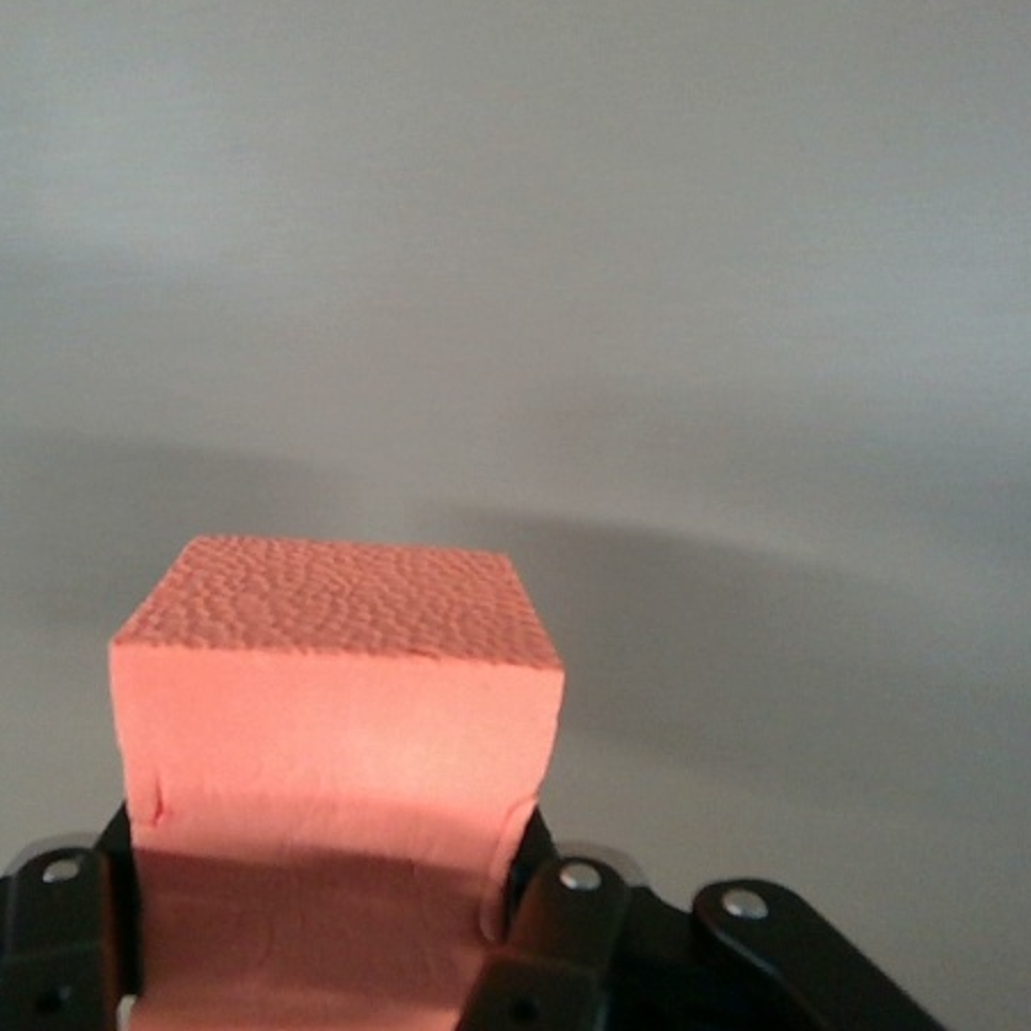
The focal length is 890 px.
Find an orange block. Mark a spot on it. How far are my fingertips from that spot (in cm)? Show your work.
Where the fingertips would meet: at (337, 827), depth ≈ 16.4 cm
Orange block: at (337, 709), depth ≈ 11.5 cm
Forward = object depth − fingertip depth = 11.5 − 16.4 = -4.9 cm
Right of the fingertips ≈ 0.3 cm
Down from the fingertips ≈ -3.4 cm
Total distance = √(forward² + right² + down²) = √((-4.9)² + 0.3² + (-3.4)²) = 6.0 cm
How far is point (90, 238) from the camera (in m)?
0.277
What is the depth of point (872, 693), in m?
0.270
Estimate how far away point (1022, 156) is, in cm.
23.5
